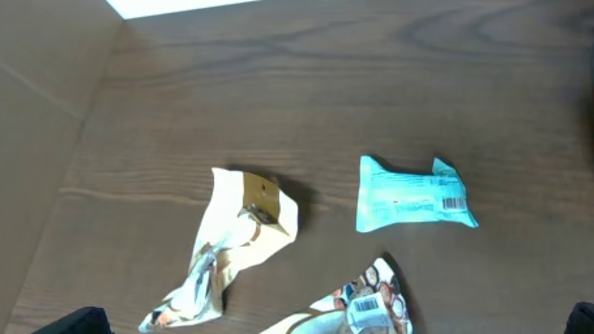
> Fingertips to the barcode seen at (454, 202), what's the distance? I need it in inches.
14.3
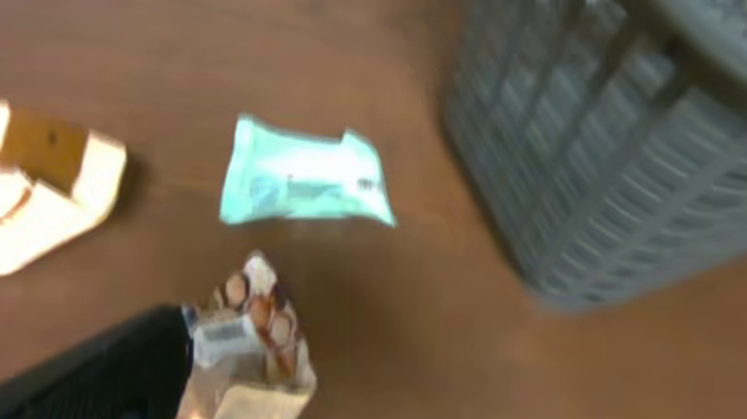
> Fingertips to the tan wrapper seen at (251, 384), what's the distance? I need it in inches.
8.7
